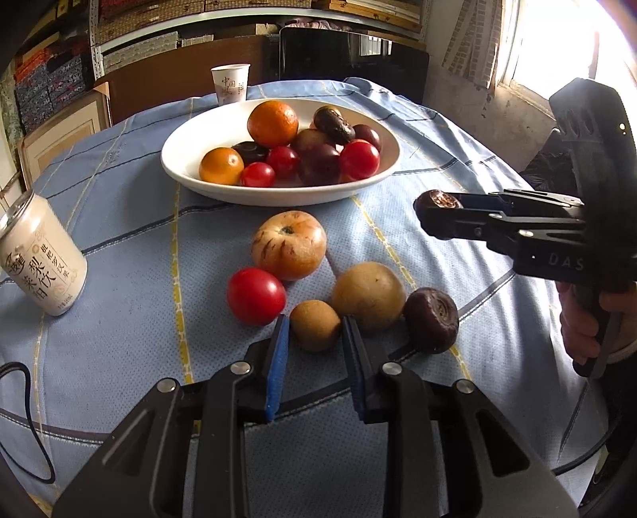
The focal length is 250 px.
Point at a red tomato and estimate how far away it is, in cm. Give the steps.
Location: (256, 295)
Opposite edges: (235, 317), (274, 275)
Apparent span = sqrt((274 - 235)^2 + (317 - 275)^2) = 57 px
Real span: about 3.0 cm
Distance = focal length * real span / apparent span = 250 * 3.0 / 57 = 13.2 cm
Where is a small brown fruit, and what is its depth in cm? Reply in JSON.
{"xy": [315, 325], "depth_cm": 11.9}
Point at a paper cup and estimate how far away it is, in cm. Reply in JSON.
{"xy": [230, 84], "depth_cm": 32.9}
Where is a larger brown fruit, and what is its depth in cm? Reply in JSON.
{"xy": [368, 295], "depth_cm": 12.4}
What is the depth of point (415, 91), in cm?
119.0
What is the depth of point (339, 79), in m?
1.02
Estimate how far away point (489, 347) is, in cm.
13.5
